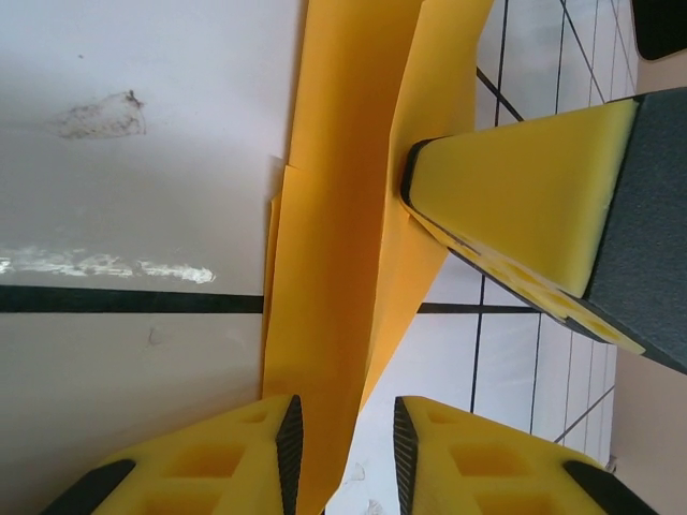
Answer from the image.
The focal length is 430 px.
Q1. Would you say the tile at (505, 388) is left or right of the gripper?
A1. In this image, the tile at (505, 388) sits on the gripper's right.

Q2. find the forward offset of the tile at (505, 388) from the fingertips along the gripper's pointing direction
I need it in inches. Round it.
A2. The forward distance from the fingertips along the gripper's axis to the tile at (505, 388) is 4 inches.

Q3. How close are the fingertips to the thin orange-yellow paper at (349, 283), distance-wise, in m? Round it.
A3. The Euclidean distance from the gripper fingertips to the thin orange-yellow paper at (349, 283) is 0.03 metres.

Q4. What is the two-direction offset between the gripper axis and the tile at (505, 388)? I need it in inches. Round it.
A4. The in-plane displacement from the gripper axis to the tile at (505, 388) amounts to 3 inches to the right and 4 inches down.

